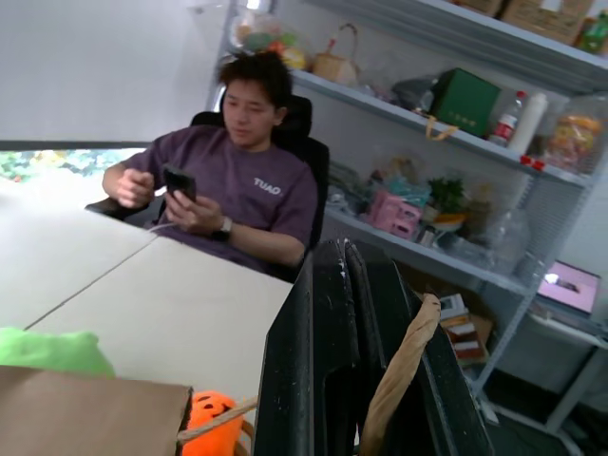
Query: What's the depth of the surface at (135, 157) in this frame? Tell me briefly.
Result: The estimated depth of the surface at (135, 157) from the camera is 111.0 cm.
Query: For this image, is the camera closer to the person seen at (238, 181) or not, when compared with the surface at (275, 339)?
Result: nope
